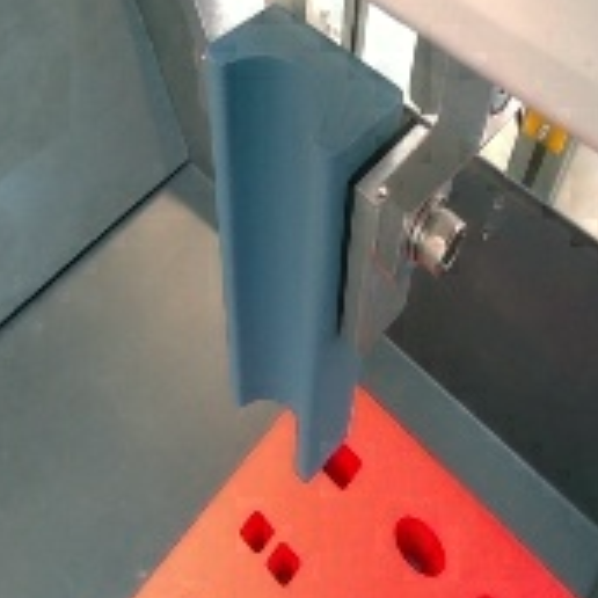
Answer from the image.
Operator: Camera-to-point (321, 255) range?
Robot: 119 mm
Operator: Camera-to-point (349, 112) range?
Robot: 110 mm
Operator: Camera-to-point (592, 526) range?
Robot: 428 mm
Operator: Camera-to-point (158, 39) range?
Robot: 572 mm
Operator: Camera-to-point (405, 224) range?
Robot: 109 mm
Operator: Camera-to-point (265, 39) range?
Robot: 120 mm
